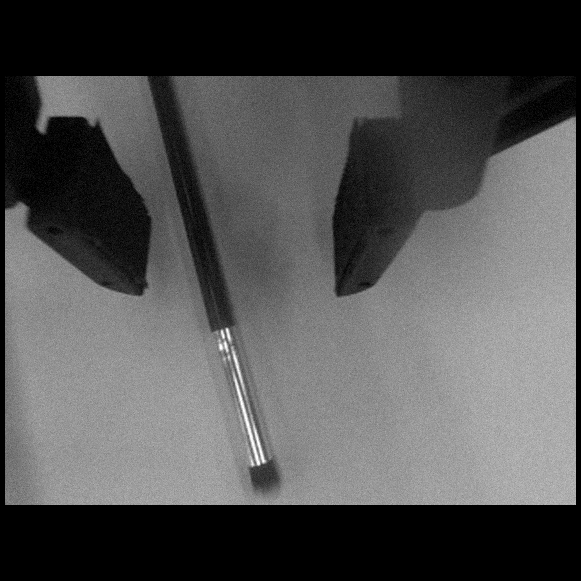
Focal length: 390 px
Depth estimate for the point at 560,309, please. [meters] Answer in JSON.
{"result_m": 0.136}
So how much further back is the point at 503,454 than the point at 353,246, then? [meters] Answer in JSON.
{"result_m": 0.050}
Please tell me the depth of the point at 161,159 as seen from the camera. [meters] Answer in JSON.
{"result_m": 0.126}
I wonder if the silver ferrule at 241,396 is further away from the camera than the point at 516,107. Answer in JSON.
{"result": true}
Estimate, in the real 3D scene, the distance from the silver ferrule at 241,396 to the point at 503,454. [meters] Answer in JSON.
{"result_m": 0.086}
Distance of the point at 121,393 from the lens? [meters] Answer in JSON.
{"result_m": 0.114}
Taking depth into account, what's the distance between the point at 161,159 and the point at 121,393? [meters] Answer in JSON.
{"result_m": 0.076}
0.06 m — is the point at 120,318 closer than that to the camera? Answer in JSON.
{"result": false}
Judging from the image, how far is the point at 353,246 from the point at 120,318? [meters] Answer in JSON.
{"result_m": 0.079}
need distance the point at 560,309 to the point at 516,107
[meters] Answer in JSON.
{"result_m": 0.101}
